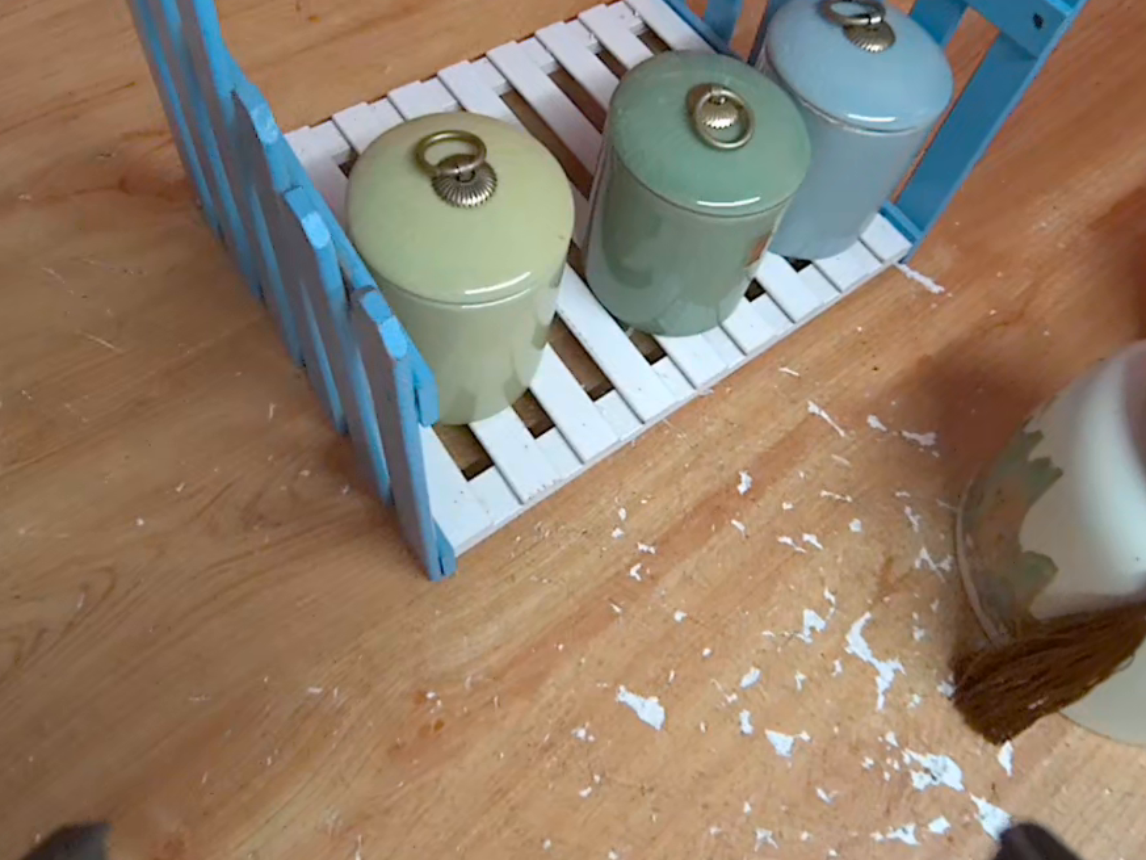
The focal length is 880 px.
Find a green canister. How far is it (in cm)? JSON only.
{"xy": [702, 141], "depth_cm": 32.7}
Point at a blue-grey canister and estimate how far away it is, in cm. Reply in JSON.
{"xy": [852, 53], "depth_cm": 36.1}
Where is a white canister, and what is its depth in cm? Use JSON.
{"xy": [1141, 469], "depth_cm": 29.6}
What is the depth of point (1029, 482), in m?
0.33
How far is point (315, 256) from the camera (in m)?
0.24
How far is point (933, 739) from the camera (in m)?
0.34
